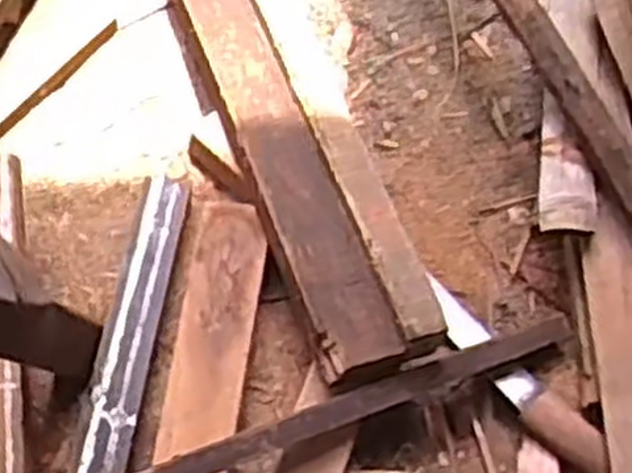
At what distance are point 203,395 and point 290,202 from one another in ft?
0.587

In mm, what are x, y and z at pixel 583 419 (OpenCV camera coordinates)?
(224, 153, 846)

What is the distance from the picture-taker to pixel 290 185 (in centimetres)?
85.4

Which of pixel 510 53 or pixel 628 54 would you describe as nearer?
pixel 628 54

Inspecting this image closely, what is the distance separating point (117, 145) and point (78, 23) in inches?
5.85

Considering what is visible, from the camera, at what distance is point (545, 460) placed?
855 mm

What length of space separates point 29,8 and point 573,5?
53.9 cm

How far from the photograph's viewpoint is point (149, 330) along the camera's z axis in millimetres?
853

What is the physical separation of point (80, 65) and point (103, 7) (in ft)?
0.250

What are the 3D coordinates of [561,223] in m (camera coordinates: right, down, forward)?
(0.204, -0.011, 0.836)

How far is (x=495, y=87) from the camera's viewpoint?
0.994 metres

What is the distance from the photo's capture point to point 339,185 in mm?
850

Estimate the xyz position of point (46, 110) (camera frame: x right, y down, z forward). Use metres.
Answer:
(-0.265, -0.125, 0.955)

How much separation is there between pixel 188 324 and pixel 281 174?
0.153 meters

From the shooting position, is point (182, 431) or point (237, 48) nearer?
point (182, 431)

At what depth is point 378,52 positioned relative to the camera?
3.320 ft

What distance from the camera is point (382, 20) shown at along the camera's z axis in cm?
102.7

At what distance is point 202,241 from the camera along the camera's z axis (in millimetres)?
871

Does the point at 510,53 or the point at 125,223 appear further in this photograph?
the point at 510,53

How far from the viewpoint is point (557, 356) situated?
0.906 metres

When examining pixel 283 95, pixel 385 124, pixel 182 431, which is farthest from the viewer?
pixel 385 124

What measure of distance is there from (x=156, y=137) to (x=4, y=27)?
0.197 meters

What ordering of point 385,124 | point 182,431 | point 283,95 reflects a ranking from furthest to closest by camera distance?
point 385,124, point 283,95, point 182,431
